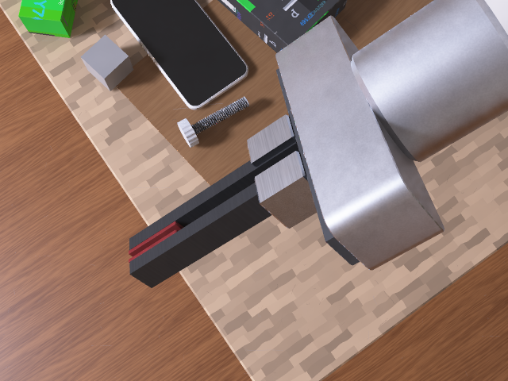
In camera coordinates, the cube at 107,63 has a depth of 68.4 centimetres.
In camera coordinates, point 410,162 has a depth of 31.9 centimetres.
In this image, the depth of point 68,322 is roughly 146.1 centimetres.
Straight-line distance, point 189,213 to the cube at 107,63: 36.5 centimetres.
